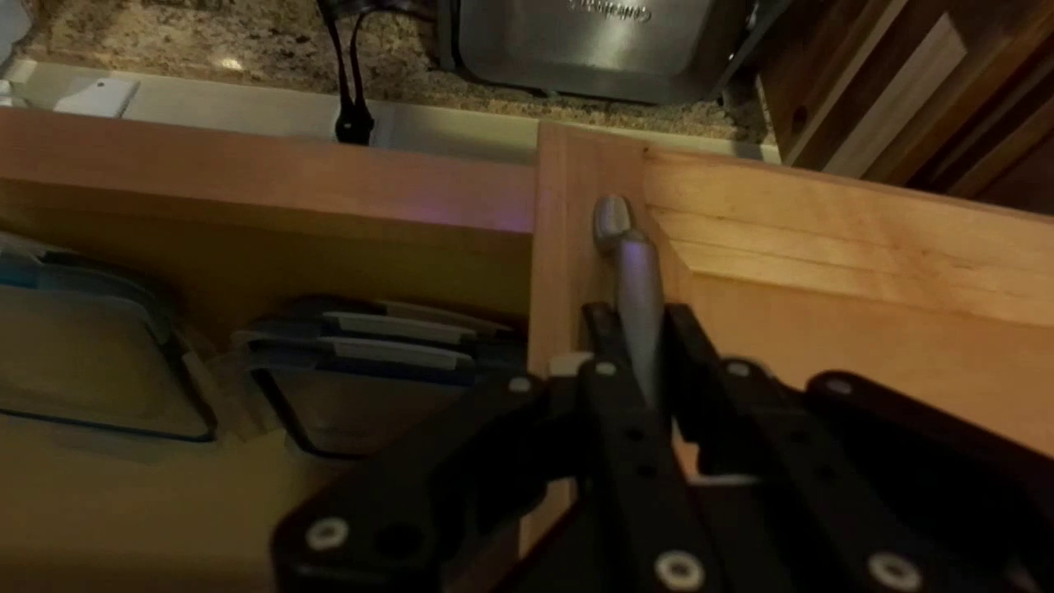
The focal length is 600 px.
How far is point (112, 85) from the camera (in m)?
0.717
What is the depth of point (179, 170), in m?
0.275
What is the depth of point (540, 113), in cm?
75.5
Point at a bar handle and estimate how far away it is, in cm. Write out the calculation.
Pixel: (638, 272)
Endpoints: (616, 306), (661, 292)
Apparent size = sqrt((661 - 616)^2 + (306 - 292)^2) = 47 px
Physical size: about 1.3 cm
Depth = focal length * physical size / apparent size = 600 * 1.3 / 47 = 16.6 cm
